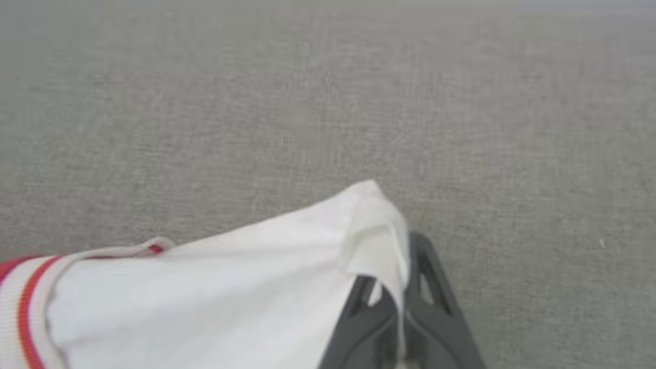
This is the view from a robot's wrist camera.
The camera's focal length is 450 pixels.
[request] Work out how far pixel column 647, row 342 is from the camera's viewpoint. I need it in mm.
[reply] approximately 160 mm
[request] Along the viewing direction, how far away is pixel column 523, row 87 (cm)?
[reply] approximately 22.2 cm
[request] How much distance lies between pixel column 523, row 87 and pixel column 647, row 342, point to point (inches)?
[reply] approximately 5.2 in
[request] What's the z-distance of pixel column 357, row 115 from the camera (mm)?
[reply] approximately 226 mm
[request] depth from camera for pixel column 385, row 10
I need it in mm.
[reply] approximately 261 mm
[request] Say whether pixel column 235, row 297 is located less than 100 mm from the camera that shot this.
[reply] no
